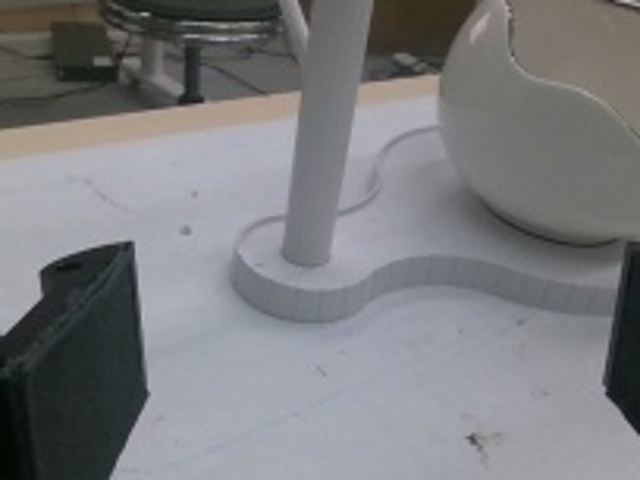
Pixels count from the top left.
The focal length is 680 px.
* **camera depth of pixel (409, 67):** 253.9 centimetres
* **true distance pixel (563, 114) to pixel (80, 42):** 203.9 centimetres
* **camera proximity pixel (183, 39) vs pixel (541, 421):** Pixel (541, 421)
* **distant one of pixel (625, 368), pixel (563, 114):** Pixel (563, 114)
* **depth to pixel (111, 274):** 9.3 centimetres
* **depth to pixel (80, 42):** 205.3 centimetres
